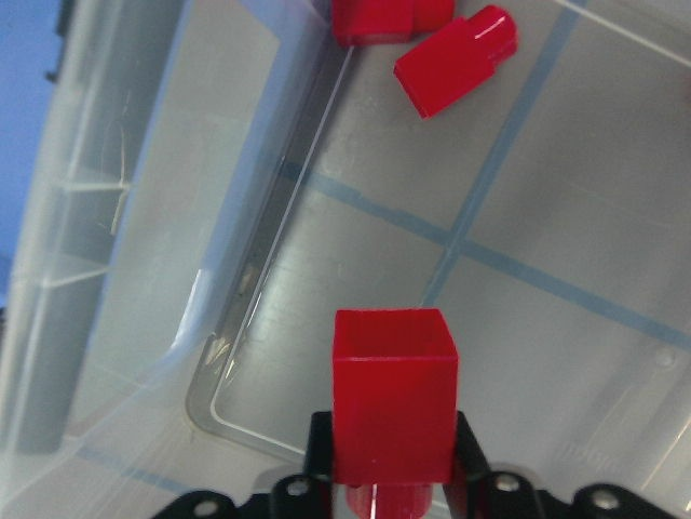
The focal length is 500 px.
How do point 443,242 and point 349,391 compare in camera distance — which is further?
point 443,242

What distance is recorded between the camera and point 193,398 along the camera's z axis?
0.324m

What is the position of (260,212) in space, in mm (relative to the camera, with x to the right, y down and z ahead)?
(-51, -28, 290)

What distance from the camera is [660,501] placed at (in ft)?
1.075

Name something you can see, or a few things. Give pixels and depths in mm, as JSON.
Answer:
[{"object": "red block", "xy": [391, 395], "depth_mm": 131}]

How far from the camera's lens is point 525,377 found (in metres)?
0.310

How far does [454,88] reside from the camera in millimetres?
236

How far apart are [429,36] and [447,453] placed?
189mm

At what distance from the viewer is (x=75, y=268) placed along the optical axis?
136 millimetres

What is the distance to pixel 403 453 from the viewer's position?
132 millimetres

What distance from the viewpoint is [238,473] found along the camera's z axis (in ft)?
1.097

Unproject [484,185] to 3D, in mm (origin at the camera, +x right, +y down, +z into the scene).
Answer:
(76, -43, 281)

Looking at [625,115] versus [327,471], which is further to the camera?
[625,115]

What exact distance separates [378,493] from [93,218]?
0.100m

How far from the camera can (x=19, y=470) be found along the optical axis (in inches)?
6.07

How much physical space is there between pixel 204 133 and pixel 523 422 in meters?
0.260

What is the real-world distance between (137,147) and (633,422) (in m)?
0.324

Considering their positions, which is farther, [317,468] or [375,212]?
[375,212]
